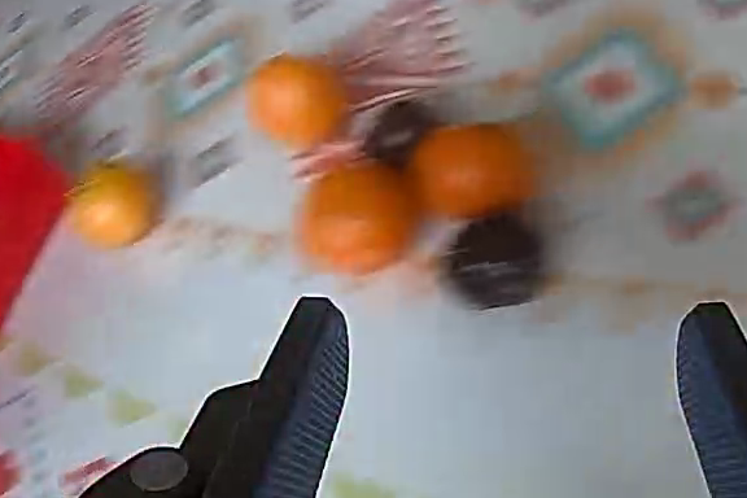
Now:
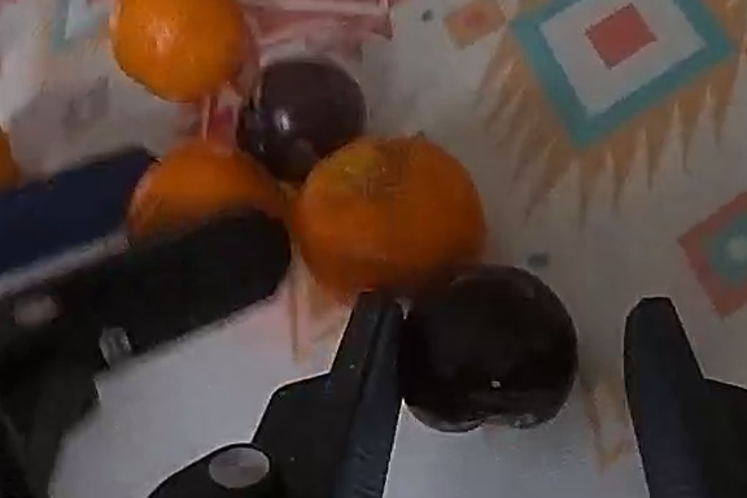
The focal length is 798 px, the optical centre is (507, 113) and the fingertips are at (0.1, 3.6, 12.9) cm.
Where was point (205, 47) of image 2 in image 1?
[327, 112]
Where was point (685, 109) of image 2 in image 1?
[652, 127]
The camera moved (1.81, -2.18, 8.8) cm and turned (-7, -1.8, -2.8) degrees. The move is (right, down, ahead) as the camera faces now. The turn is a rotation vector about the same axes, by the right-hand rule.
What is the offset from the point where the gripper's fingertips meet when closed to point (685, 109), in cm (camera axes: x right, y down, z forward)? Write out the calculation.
In image 1: (652, 127)
Lens distortion: small
Without the rotation = (652, 127) rotated by (7, 1.8, 2.8) degrees = (680, 37)
Shift in y = 37 − 109 = -72 px
Pixels from centre = 37 − 113 = -76 px
Depth = (focal length × move down − pixels from centre × move ahead) ÷ shift = (798 × (-2.18) − (-76) × 8.8) ÷ (-72) = (-1739.64 − (-668.8)) ÷ (-72) = -1070.84 ÷ (-72) = 14.9 cm
Right of the camera = (x − centre x) × depth ÷ focal length = (685 − 507) × 14.9 ÷ 798 = 3.3 cm
Down from the camera = (y − centre y) × depth ÷ focal length = (109 − 113) × 14.9 ÷ 798 = -0.1 cm
From the fingertips = (right, down, depth) − fingertips = (3.3, -0.1, 14.9) − (0.1, 3.6, 12.9) = (3.2, -3.7, 2.0) cm
Between the fingers? no
